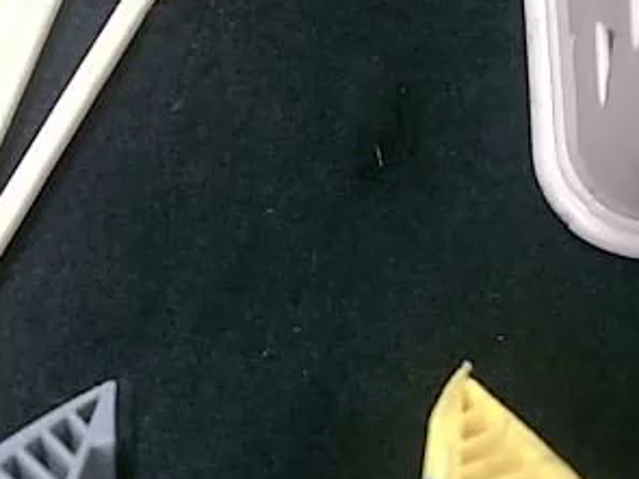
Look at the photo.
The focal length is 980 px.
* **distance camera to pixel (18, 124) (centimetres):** 19
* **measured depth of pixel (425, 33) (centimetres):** 20
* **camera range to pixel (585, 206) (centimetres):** 18
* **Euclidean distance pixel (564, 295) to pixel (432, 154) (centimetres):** 3
